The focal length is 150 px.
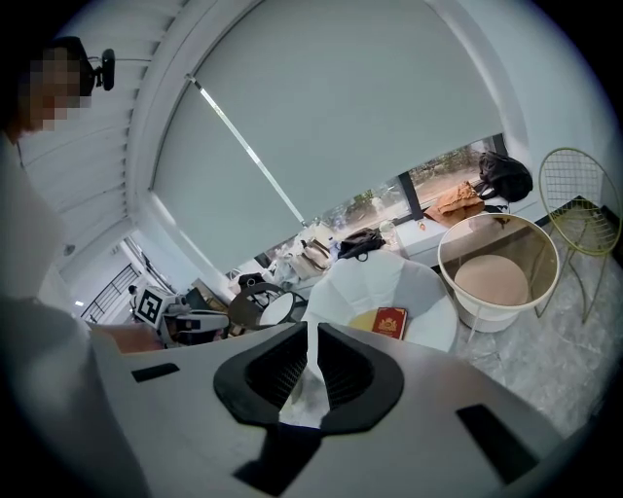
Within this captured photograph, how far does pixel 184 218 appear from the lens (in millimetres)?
1635

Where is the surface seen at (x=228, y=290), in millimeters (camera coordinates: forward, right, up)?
(2092, -1255, -610)

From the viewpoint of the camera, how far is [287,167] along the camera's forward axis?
0.994m

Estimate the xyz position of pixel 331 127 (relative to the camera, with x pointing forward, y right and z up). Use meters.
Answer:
(0.769, 0.145, 0.787)

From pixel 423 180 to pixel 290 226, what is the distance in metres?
1.235

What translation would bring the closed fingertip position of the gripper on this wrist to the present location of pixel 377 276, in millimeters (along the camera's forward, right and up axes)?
(693, 404, -95)

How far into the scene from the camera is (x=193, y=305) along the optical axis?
4.438ft

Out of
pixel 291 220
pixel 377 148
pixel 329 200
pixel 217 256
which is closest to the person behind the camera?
pixel 377 148

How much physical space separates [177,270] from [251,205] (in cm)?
236.7

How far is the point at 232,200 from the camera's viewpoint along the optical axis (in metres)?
1.284

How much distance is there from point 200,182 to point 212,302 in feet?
5.258

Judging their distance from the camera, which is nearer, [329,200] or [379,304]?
[379,304]

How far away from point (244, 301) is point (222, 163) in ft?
4.161

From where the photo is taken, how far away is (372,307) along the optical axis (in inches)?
34.73

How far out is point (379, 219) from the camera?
133.5cm

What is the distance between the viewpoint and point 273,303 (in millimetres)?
1324

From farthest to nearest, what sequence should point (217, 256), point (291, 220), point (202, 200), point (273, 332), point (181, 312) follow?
1. point (217, 256)
2. point (202, 200)
3. point (291, 220)
4. point (181, 312)
5. point (273, 332)

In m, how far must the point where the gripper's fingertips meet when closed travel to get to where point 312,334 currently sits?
0.878

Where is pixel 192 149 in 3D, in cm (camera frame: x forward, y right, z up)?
(104.9, -114.9, 101.0)

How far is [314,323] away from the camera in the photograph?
2.949 ft

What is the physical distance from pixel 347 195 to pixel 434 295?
0.829m

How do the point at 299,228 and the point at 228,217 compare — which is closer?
the point at 299,228

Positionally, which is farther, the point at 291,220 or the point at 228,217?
the point at 228,217

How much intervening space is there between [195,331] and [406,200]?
1315mm

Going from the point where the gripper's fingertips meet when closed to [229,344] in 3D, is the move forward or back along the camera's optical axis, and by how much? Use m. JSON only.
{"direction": "back", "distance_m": 0.042}

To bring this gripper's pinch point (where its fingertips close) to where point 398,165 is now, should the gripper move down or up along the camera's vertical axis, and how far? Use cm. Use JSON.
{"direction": "up", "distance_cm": 60.9}

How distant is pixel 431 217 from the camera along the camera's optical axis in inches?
33.74
